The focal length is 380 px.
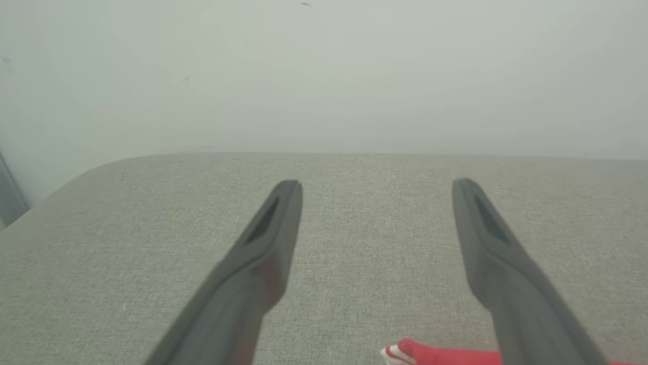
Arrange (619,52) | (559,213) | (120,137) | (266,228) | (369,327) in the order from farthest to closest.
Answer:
(120,137) → (619,52) → (559,213) → (369,327) → (266,228)

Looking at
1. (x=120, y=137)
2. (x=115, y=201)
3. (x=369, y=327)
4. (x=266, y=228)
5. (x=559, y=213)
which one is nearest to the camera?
(x=266, y=228)

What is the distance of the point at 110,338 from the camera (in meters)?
0.29

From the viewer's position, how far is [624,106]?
1.892ft

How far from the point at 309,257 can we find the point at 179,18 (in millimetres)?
488

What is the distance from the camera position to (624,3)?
0.50 metres

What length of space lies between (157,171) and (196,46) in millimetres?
251

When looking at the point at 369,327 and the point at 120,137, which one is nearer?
the point at 369,327

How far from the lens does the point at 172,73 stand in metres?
0.68

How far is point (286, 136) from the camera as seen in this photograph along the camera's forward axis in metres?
0.71

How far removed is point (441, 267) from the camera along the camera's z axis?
30.0 cm

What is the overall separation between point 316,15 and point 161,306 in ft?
1.51

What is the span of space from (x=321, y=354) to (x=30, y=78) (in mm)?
757

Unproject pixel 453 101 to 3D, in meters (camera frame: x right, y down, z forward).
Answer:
(0.220, -0.139, 0.622)

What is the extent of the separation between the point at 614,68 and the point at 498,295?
684 millimetres

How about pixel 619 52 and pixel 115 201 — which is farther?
pixel 619 52

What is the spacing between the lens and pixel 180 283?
0.32 meters

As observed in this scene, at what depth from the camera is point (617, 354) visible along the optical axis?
8.64 inches

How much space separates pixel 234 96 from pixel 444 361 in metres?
0.57

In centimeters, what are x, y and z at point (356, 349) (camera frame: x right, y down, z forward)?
(2.2, 10.9, 25.3)

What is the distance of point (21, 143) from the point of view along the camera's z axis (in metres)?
0.81

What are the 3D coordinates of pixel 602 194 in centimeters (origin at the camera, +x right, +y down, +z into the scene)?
(29.6, 1.4, 36.3)

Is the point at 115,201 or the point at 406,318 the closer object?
the point at 406,318
